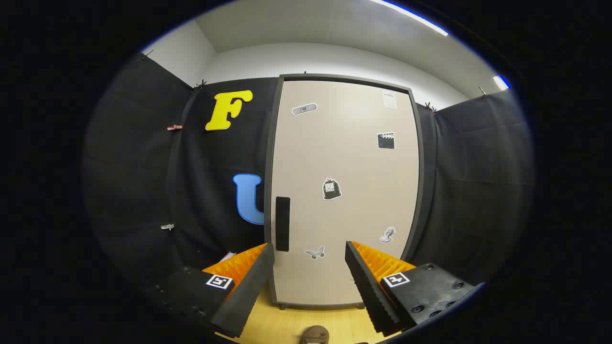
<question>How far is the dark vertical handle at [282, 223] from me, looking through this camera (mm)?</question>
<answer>approximately 359 millimetres</answer>
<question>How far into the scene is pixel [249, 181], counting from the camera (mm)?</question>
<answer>approximately 784 millimetres</answer>
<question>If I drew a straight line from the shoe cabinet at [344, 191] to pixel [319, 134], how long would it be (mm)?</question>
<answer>approximately 158 millimetres</answer>
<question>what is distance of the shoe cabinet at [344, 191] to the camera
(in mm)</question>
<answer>approximately 347 millimetres</answer>
